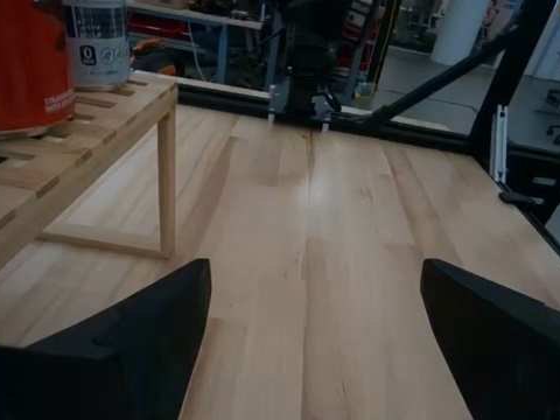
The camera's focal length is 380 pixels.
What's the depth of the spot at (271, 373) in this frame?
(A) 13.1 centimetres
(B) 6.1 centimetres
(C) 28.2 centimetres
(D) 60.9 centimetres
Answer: (C)
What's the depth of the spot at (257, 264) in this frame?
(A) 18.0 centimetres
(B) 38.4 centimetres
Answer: (B)
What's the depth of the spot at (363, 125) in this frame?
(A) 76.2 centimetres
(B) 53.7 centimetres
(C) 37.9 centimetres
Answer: (A)
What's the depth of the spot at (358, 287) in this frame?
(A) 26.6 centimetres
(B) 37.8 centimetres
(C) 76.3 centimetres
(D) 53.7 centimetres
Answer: (B)
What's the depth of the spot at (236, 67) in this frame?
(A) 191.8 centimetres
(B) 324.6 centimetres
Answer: (B)
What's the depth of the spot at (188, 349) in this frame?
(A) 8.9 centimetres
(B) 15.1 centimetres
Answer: (A)
